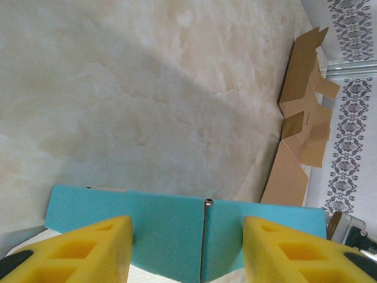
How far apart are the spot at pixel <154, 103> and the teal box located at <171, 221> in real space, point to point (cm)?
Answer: 15.0
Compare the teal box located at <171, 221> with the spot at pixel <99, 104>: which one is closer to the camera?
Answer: teal box located at <171, 221>
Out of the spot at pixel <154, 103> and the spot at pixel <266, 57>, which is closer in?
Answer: spot at pixel <154, 103>
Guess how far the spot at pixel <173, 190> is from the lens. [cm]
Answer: 24.9
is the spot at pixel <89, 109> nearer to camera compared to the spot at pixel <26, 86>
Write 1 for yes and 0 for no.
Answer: 0
